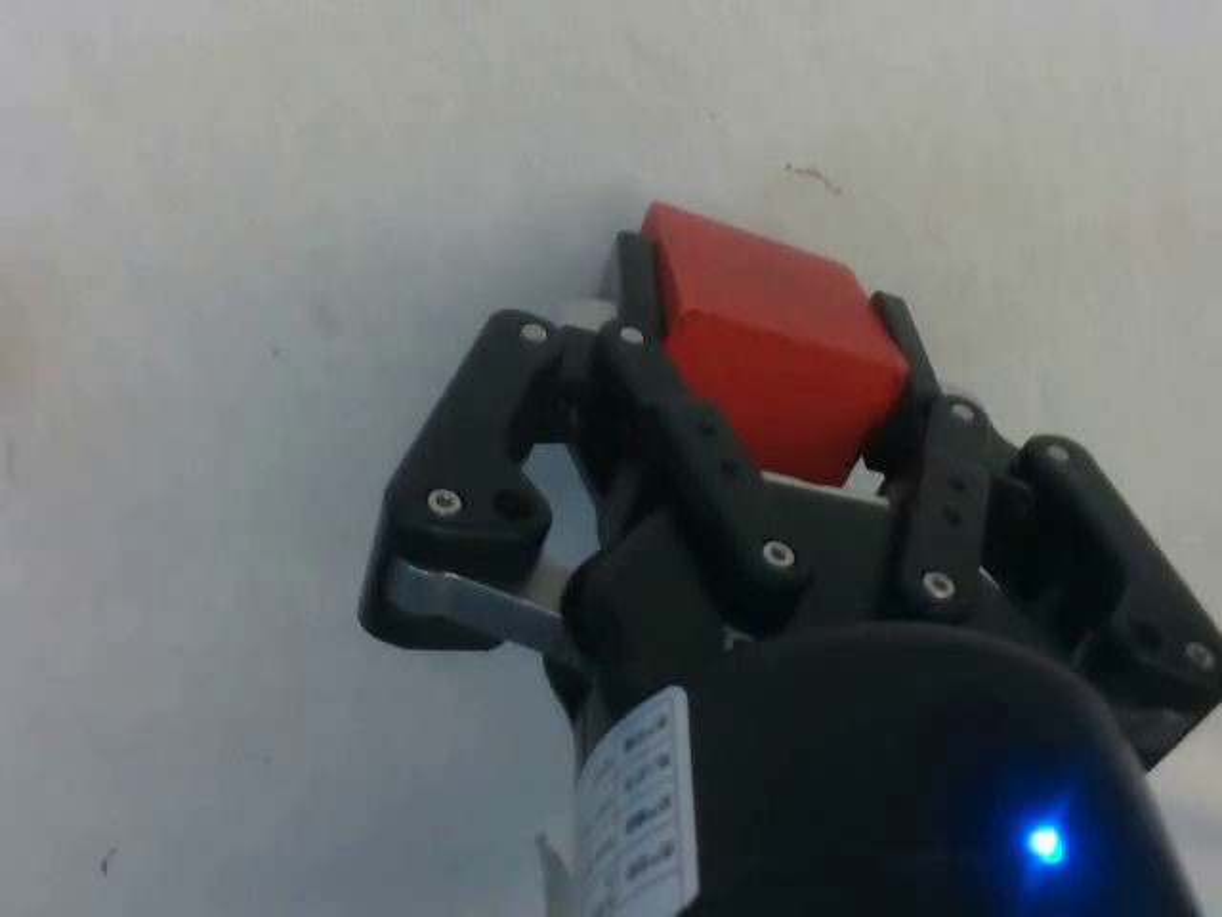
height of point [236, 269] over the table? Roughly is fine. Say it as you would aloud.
Zero centimetres.
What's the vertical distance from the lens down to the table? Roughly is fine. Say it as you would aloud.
Twenty-eight centimetres.
